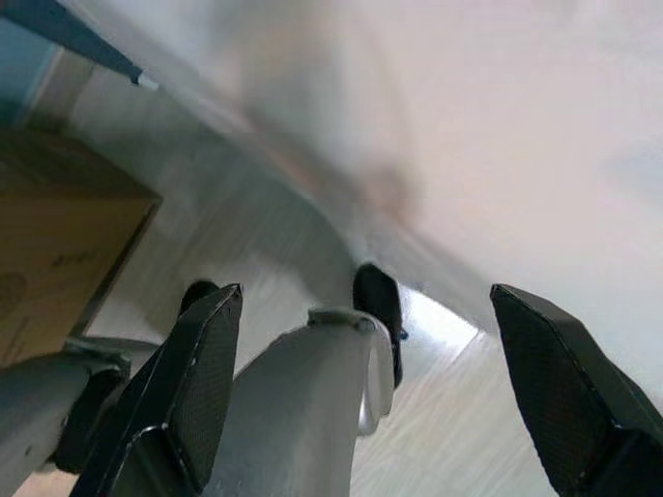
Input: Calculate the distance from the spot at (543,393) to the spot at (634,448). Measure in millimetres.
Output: 20 millimetres.
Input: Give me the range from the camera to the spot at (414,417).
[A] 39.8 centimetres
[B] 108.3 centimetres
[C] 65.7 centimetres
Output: C
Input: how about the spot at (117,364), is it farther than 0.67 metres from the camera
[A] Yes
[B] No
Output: B
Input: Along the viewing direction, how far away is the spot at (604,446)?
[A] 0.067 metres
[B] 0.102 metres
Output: A
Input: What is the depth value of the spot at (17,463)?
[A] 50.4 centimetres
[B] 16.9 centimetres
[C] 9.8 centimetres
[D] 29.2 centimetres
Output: D
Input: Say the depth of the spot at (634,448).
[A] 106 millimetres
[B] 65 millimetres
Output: B
